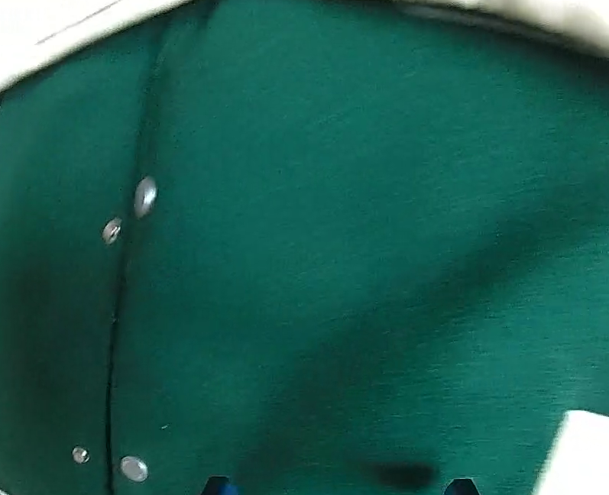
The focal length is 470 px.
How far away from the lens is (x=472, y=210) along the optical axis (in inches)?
4.54

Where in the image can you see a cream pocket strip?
(595, 461)

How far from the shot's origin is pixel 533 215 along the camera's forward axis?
10.8 centimetres

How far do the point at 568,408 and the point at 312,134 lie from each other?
0.104 metres

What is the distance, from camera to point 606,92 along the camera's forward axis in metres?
0.098

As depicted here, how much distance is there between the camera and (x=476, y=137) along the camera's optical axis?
0.114 metres

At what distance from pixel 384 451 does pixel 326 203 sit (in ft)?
0.245

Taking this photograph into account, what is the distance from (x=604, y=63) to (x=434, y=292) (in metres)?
0.079

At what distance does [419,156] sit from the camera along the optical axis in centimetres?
12.1

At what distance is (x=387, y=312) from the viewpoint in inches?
4.98

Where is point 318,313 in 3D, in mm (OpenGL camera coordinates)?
(4, -19, -137)

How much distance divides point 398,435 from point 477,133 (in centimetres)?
8.7

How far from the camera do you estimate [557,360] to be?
0.107 m

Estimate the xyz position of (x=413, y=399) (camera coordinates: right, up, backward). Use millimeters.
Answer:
(30, -41, -123)

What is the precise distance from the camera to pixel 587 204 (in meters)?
0.102
